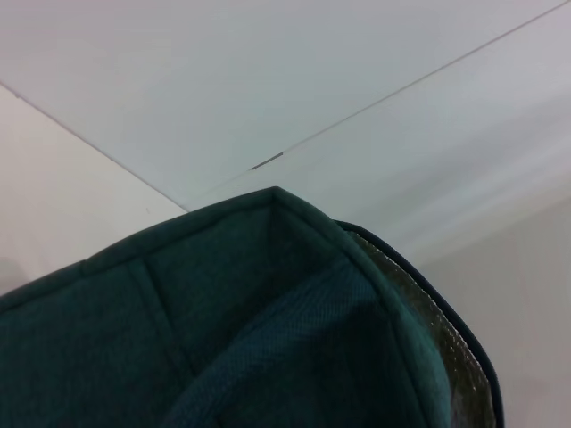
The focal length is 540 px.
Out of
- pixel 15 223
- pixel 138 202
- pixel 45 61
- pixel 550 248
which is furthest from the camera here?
pixel 550 248

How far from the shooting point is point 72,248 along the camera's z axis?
388mm

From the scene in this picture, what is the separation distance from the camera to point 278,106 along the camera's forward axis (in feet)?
1.86

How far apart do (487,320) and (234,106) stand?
1.40 metres

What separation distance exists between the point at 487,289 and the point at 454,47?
4.130 ft

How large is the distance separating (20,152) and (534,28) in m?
0.57

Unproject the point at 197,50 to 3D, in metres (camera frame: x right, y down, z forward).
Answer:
(-0.067, -0.136, 0.445)

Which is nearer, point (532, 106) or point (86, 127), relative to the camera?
point (86, 127)

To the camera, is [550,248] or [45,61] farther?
[550,248]

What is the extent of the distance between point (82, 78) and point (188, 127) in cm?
13.1

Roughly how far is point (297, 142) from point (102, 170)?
24.3cm

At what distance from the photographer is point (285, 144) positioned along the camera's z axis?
645mm

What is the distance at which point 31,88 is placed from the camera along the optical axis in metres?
0.41

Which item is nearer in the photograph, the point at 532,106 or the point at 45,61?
the point at 45,61

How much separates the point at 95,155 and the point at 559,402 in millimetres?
1580

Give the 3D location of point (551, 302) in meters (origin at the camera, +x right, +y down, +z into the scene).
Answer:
(0.820, 0.260, 1.655)

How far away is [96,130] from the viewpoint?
0.48 metres

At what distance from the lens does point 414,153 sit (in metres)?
0.83

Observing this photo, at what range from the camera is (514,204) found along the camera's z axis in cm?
145.7

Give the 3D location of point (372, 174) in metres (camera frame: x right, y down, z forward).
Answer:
(0.144, -0.066, 0.841)

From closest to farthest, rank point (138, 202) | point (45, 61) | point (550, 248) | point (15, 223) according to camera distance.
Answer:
1. point (15, 223)
2. point (45, 61)
3. point (138, 202)
4. point (550, 248)

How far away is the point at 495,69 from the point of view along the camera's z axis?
68.9cm

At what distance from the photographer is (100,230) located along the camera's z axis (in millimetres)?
442
